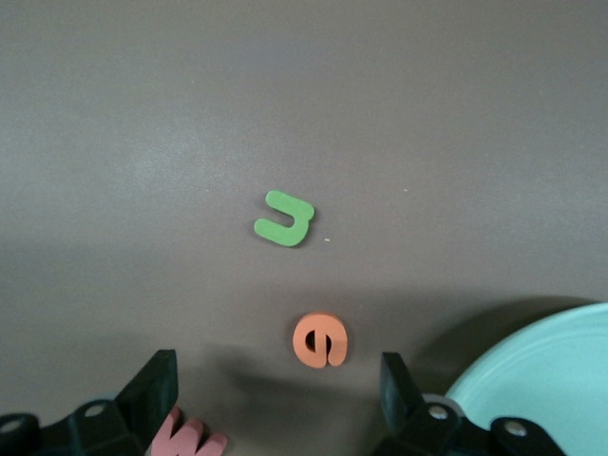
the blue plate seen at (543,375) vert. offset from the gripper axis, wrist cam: 9 millimeters down
